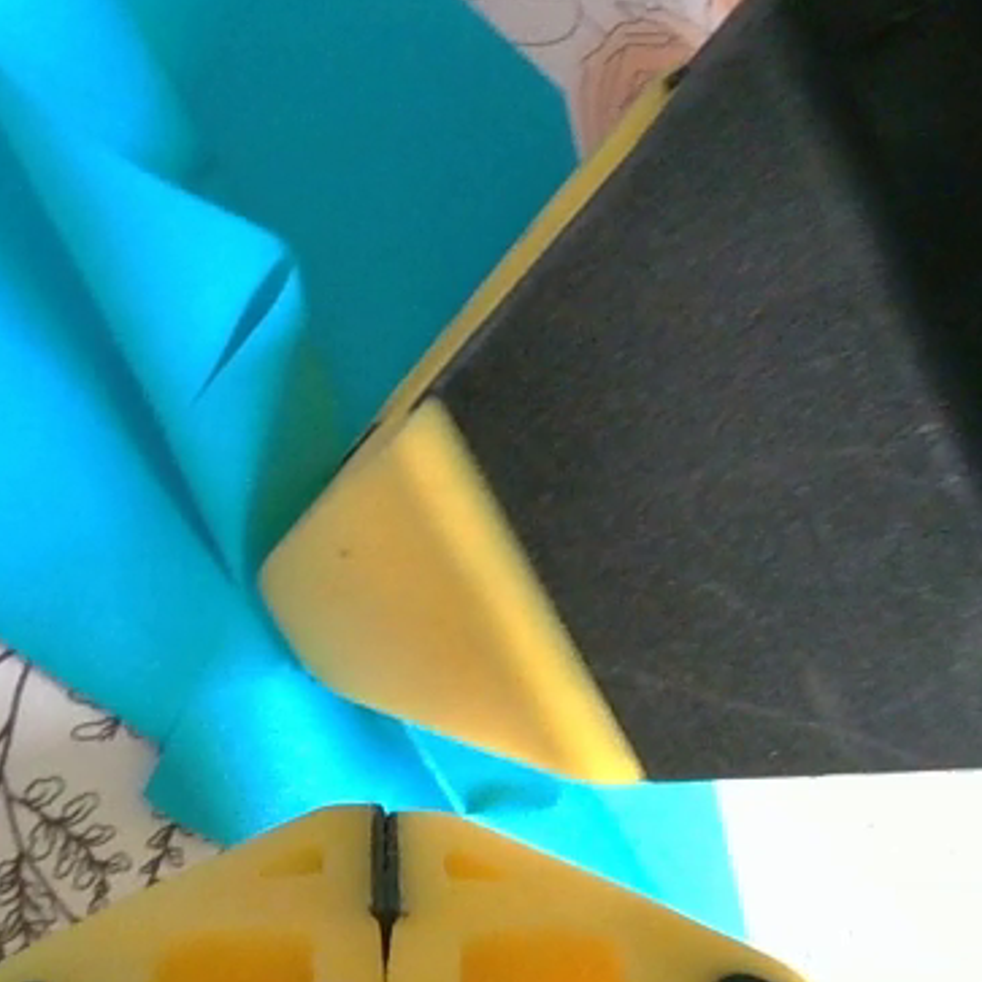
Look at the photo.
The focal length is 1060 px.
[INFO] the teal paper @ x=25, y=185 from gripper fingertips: 7cm
